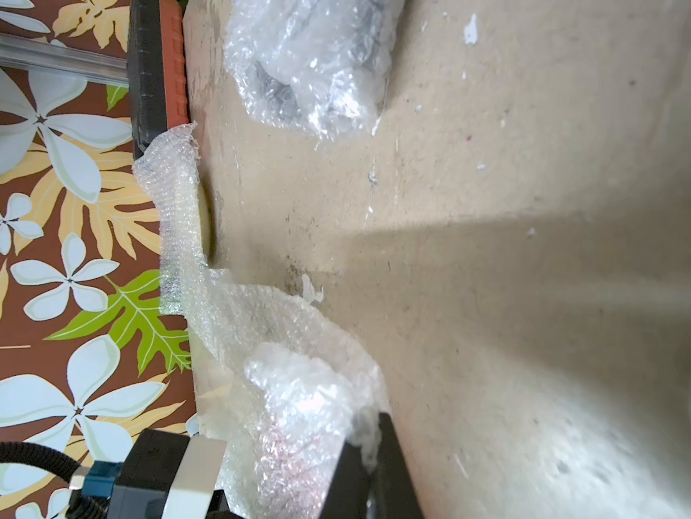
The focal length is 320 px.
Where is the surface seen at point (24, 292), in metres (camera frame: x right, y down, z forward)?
(-0.561, 0.053, 0.601)

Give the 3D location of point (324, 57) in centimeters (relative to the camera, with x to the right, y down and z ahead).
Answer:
(-0.8, -7.4, 12.4)

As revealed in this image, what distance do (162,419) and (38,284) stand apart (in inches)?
13.47

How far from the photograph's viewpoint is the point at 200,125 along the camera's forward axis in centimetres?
42.9

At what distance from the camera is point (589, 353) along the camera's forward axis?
86 millimetres

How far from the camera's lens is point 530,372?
0.328 feet

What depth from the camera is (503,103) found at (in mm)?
98

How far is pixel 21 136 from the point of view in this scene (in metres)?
0.590

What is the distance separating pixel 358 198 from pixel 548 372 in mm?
109

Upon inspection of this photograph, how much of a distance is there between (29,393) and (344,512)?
0.799 meters

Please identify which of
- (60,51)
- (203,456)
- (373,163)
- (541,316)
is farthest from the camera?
(60,51)

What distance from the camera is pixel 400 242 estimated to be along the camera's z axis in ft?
0.469

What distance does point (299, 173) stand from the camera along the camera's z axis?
216 millimetres

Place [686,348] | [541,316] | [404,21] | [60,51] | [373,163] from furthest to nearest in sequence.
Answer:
[60,51], [373,163], [404,21], [541,316], [686,348]

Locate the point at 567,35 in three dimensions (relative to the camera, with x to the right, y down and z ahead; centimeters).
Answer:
(6.0, -5.7, 8.1)

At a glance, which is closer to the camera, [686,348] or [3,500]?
[686,348]

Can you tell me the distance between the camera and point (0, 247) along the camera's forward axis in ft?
1.910

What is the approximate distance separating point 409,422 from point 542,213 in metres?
0.108

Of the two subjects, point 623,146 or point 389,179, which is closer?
point 623,146

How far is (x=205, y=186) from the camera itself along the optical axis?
1.447 feet

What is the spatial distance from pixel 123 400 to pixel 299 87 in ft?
2.540

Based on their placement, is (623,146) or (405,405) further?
(405,405)

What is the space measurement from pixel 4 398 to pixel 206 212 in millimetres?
520
